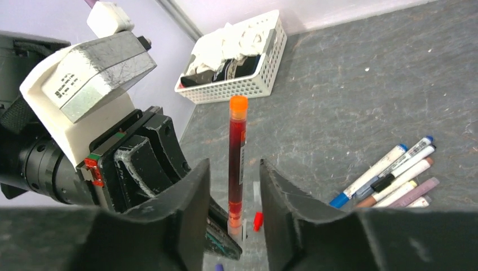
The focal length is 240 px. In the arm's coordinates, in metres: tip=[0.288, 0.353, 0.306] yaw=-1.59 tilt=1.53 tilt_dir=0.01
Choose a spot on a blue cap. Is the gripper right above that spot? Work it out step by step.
Blue cap: at (341, 200)
Spot straight below the gripper: (235, 163)
Offset right in the picture: about 0.005 m
Offset up in the picture: about 0.066 m (measured parallel to the ground, though from here the point appears below the landing spot)
Picture right, in the arm's axes = (cos(yaw), sin(yaw)) = (cos(-1.59), sin(-1.59)) = (-0.019, -1.000)
Picture up, in the arm's axes = (-sin(yaw), cos(yaw)) = (1.000, -0.019)
Move = offset right * picture right + offset up * picture up = 0.005 * (-0.019, -1.000) + 0.066 * (1.000, -0.019) = (0.066, -0.006) m
Target = tip + move = (0.288, 0.353) + (0.066, -0.006) = (0.354, 0.347) m
Length of the move = sqrt(0.066^2 + (-0.006)^2) = 0.066 m
Lined up (within 0.02 m)? 0.066 >= 0.02, so no
